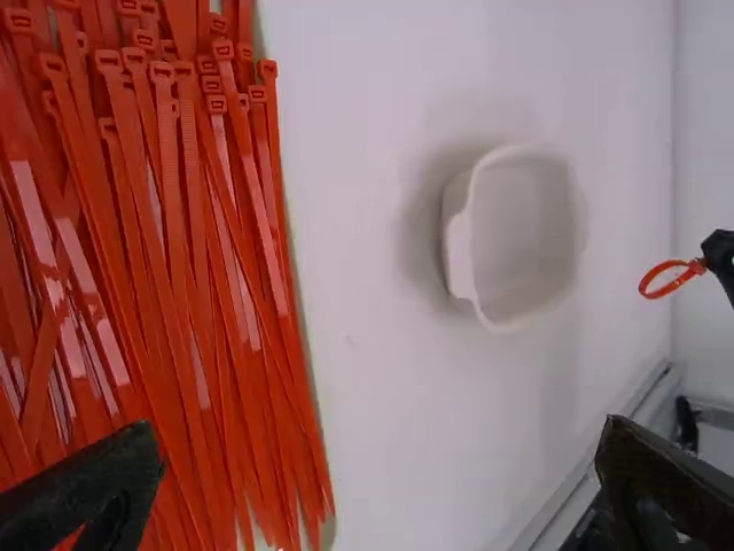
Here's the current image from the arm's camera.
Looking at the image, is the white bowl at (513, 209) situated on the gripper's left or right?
right
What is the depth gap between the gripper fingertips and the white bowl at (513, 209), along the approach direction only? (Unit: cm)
about 34.0 cm
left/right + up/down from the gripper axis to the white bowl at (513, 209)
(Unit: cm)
right 12.9 cm / down 5.4 cm
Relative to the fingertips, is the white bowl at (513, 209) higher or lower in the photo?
higher
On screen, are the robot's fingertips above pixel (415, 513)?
yes
